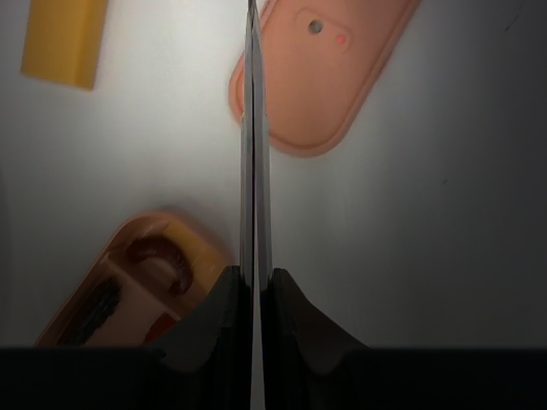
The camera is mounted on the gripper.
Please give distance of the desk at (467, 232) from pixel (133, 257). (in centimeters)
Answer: approximately 26.9 cm
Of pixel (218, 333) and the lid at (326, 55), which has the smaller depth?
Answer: pixel (218, 333)
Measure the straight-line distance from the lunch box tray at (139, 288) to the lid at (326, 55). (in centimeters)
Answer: approximately 24.4 cm
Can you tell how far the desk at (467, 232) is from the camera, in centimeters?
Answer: approximately 32.8 cm
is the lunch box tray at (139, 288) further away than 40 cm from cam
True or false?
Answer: false
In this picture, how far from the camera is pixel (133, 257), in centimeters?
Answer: approximately 32.5 cm
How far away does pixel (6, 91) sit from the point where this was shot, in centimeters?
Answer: approximately 34.1 cm
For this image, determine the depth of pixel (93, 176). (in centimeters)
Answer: approximately 34.3 cm
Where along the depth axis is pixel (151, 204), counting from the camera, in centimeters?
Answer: approximately 34.2 cm
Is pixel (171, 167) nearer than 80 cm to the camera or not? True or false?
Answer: true
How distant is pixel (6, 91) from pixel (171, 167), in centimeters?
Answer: approximately 15.6 cm
